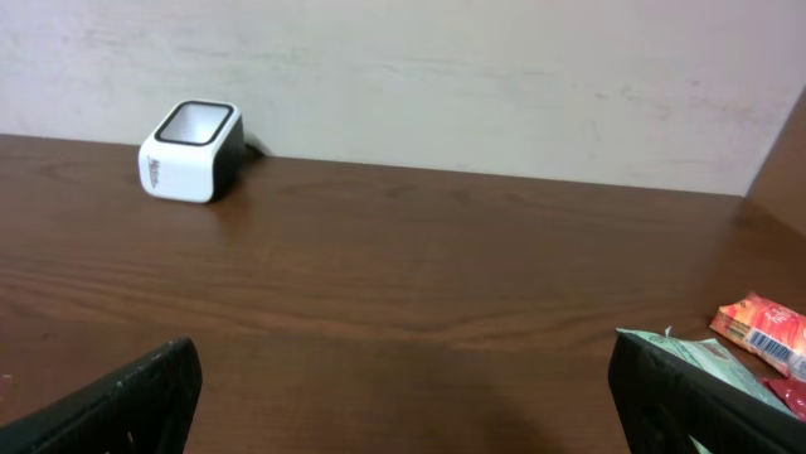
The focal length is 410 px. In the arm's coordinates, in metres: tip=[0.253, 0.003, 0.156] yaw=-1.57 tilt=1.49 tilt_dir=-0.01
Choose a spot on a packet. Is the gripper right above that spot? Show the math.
Packet: pixel (760, 325)
Going straight down, the gripper lands: below the image
Offset right in the image: about 0.309 m
Offset up in the image: about 0.190 m
Image right, in the arm's axes = (cos(yaw), sin(yaw)) = (cos(-1.57), sin(-1.57)) = (0.001, -1.000)
Image up, in the arm's axes = (-sin(yaw), cos(yaw)) = (1.000, 0.001)
Move = offset right * image right + offset up * image up = 0.309 * (0.001, -1.000) + 0.190 * (1.000, 0.001) = (0.190, -0.309) m
Target = tip + move = (0.253, 0.003) + (0.190, -0.309) = (0.443, -0.306) m
Distance to move = sqrt(0.190^2 + (-0.309)^2) = 0.363 m
Lined up (within 0.02 m)? 0.363 >= 0.02, so no
